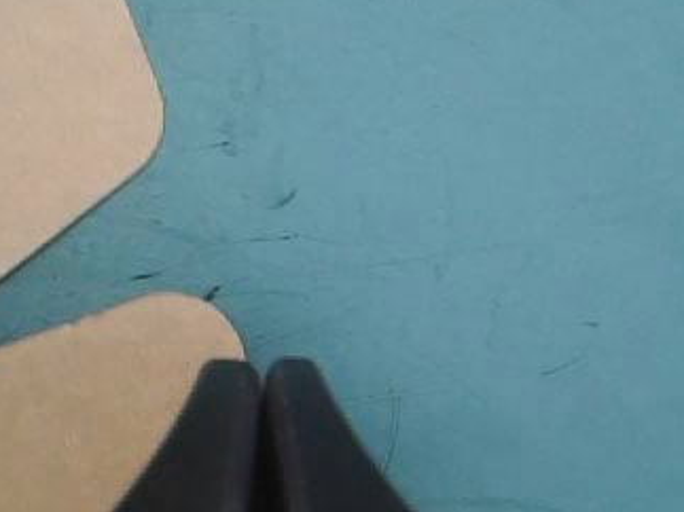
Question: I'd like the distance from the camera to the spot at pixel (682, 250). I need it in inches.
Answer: Approximately 11.8 inches.

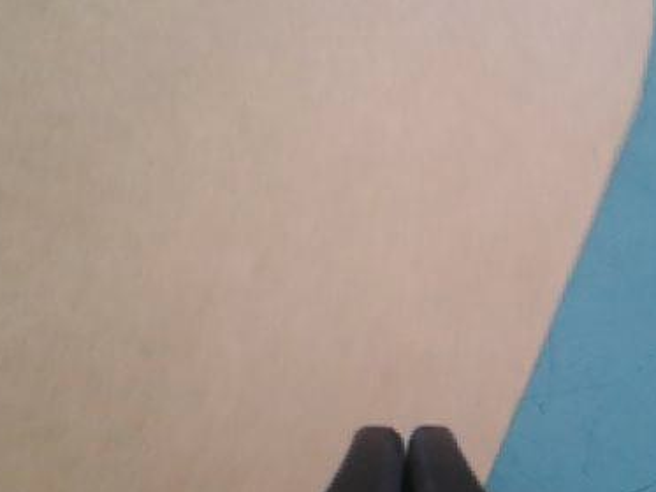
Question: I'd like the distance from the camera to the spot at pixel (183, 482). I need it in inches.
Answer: Approximately 9.8 inches.

